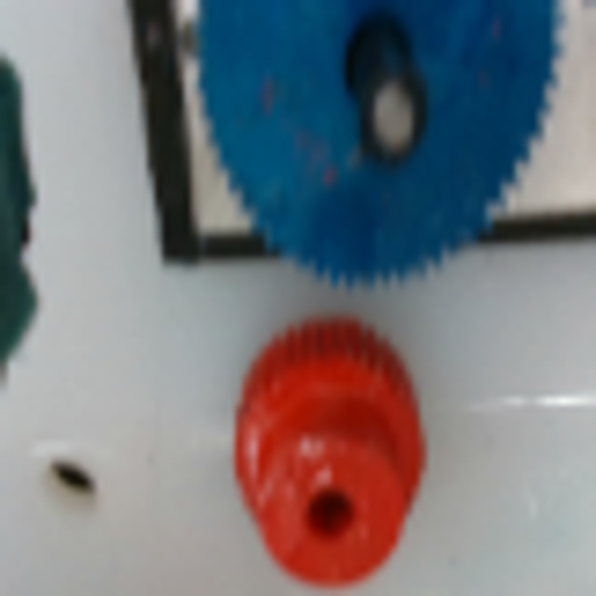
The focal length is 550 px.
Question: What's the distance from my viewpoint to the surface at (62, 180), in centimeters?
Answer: 33.9 cm.

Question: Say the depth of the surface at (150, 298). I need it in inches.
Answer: 13.9 in.

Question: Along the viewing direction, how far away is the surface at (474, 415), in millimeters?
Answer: 355 mm.

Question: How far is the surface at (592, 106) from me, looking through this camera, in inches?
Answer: 11.4 in.

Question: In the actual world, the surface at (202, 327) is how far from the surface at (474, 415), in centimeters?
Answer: 19.1 cm.

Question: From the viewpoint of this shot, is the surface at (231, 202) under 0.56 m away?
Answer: Yes.

